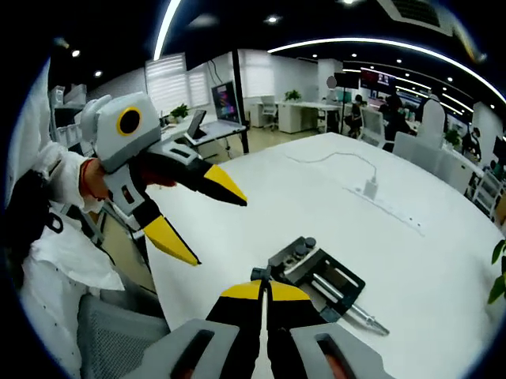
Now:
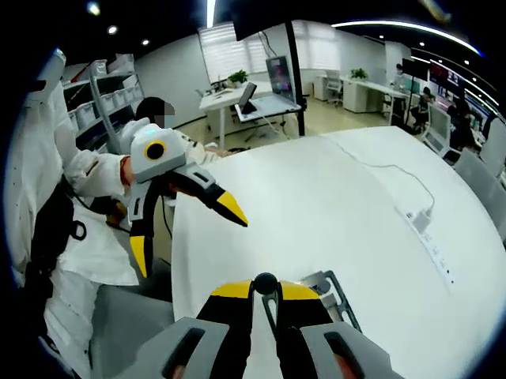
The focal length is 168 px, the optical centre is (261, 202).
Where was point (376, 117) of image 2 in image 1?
[311, 133]
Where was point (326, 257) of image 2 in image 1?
[298, 232]
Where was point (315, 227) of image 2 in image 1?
[281, 213]
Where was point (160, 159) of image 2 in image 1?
moved
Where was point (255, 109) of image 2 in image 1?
[205, 133]
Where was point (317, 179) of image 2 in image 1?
[271, 180]
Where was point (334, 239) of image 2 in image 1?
[300, 218]
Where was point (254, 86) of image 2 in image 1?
[204, 112]
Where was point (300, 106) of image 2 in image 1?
[244, 127]
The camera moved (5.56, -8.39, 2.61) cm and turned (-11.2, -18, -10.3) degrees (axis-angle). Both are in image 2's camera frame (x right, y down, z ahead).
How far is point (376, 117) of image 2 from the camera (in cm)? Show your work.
In image 1: (311, 133)
Lens distortion: too large to triangulate
Depth by eye ~ 280.8 cm
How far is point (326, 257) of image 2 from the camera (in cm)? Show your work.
In image 1: (298, 232)
Lens distortion: too large to triangulate
Depth by eye ~ 29.6 cm
